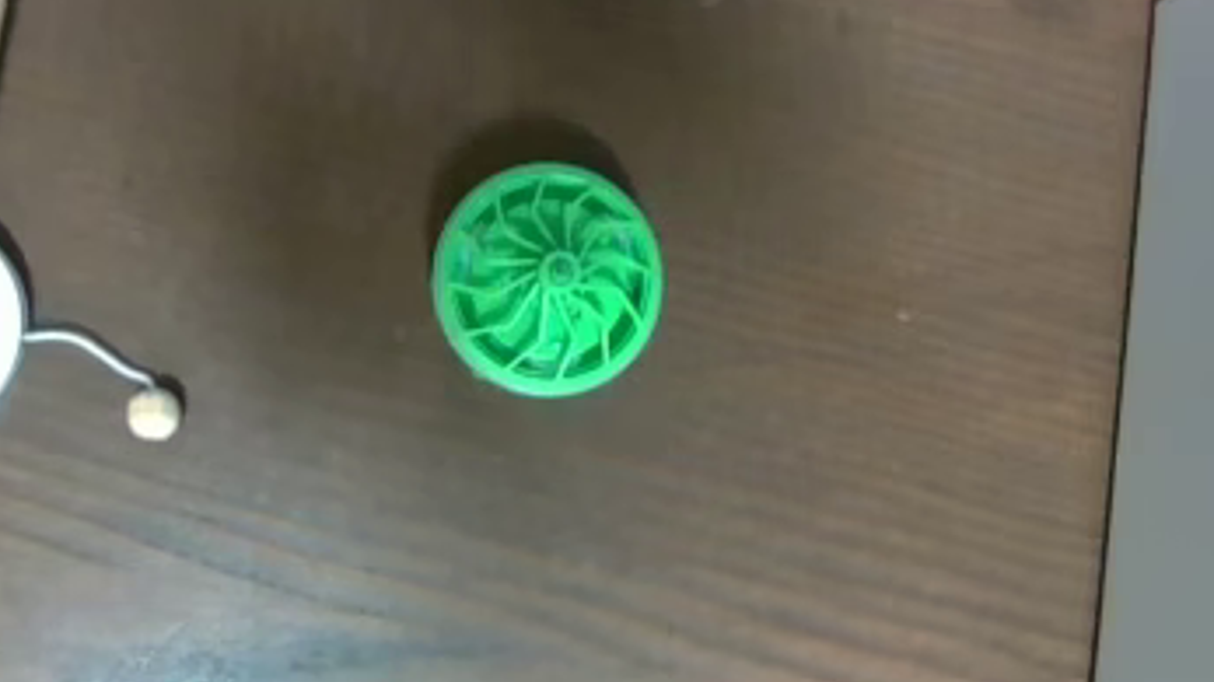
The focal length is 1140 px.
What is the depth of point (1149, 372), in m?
0.279
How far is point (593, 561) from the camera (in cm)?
27.8
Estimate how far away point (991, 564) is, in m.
0.287
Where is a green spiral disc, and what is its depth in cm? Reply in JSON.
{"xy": [551, 257], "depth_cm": 24.9}
